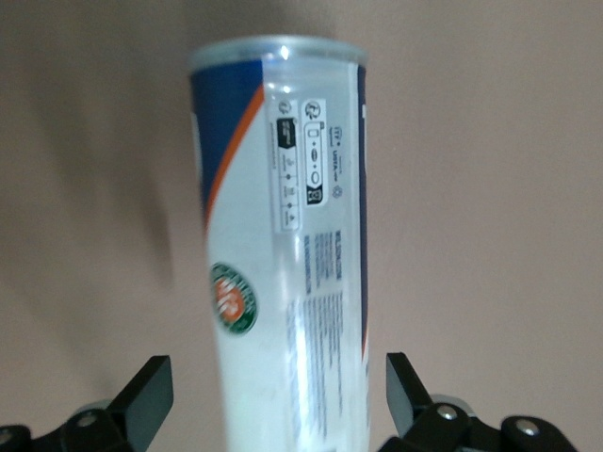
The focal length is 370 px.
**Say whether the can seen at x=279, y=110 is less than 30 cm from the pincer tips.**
yes

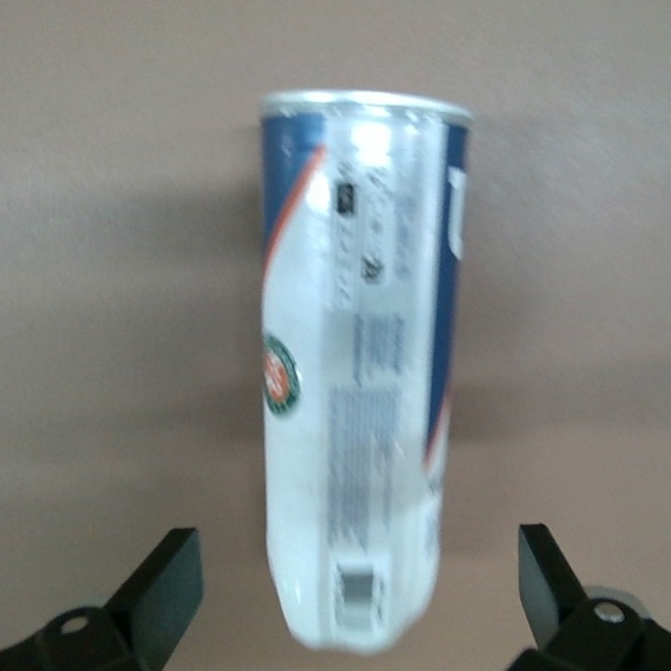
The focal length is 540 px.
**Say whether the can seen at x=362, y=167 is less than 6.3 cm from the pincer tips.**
no

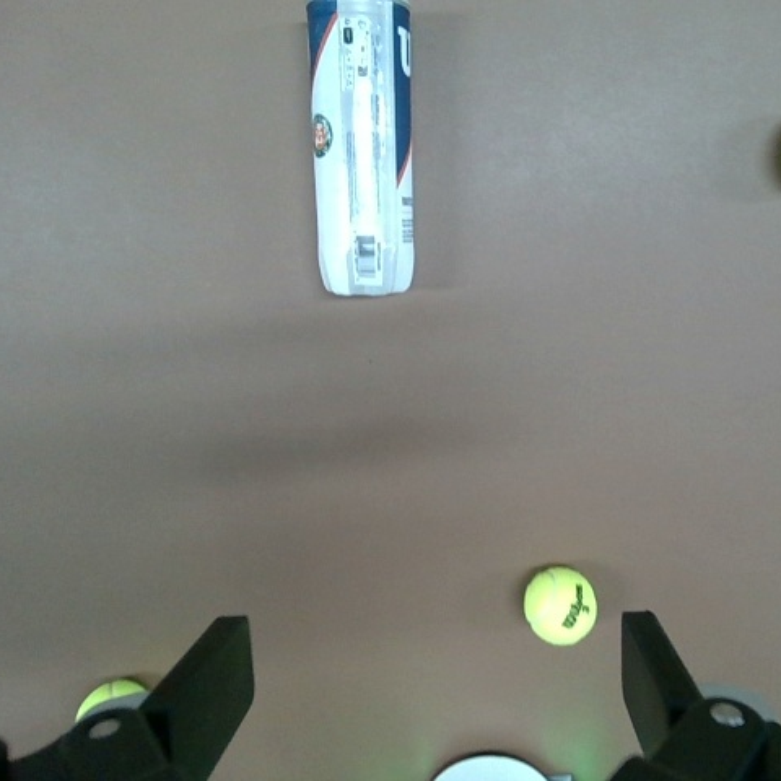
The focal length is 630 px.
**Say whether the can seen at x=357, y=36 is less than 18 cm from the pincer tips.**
no

